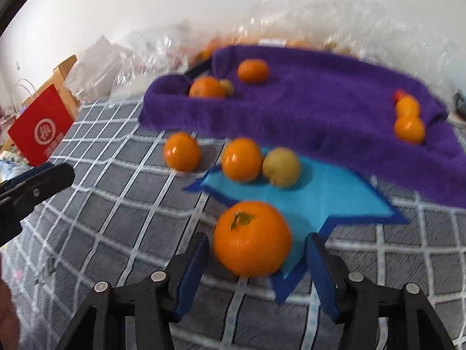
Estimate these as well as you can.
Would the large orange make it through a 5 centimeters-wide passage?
Yes.
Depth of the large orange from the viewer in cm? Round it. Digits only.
9
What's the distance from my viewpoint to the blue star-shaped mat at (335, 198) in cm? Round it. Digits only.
14
